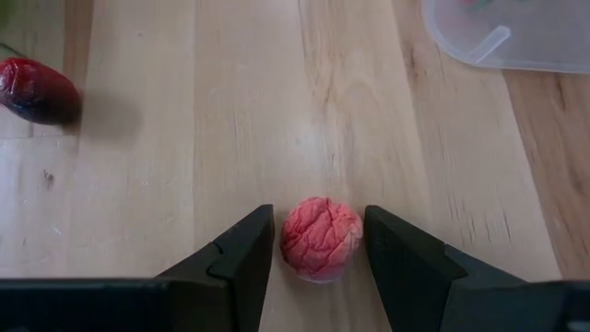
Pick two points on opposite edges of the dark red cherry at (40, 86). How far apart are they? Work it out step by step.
Actual size ≈ 2.0 cm
Endpoints: (37, 122), (43, 64)
Apparent size = sqrt((43 - 37)^2 + (122 - 64)^2) = 58 px
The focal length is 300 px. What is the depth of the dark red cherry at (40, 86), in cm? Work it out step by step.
Distance = focal length * actual size / apparent size = 300 * 2.0 / 58 = 10.3 cm
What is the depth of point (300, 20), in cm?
12.4
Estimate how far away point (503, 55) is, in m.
0.13
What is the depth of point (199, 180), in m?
0.11
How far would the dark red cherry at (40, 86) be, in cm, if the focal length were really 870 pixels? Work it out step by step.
Distance = focal length * actual size / apparent size = 870 * 2.0 / 58 = 30.0 cm
